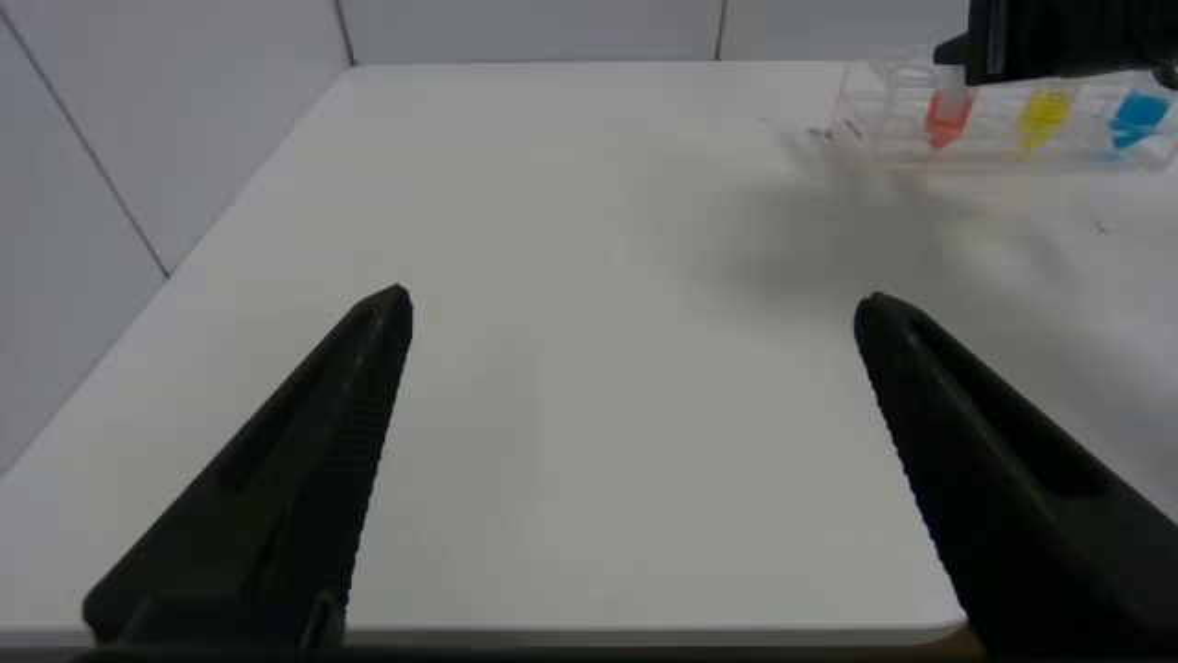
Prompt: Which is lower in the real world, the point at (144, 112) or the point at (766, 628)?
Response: It's the point at (766, 628).

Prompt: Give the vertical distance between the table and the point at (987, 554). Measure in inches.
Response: It's 5.8 in up.

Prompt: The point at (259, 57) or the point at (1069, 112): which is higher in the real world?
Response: It's the point at (259, 57).

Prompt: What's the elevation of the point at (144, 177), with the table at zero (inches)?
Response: Its height is 2.2 in.

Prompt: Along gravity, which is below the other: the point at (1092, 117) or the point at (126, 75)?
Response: The point at (1092, 117) is lower.

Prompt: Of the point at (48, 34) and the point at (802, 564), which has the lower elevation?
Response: It's the point at (802, 564).

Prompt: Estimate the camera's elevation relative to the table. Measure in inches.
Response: It's 8.8 in up.

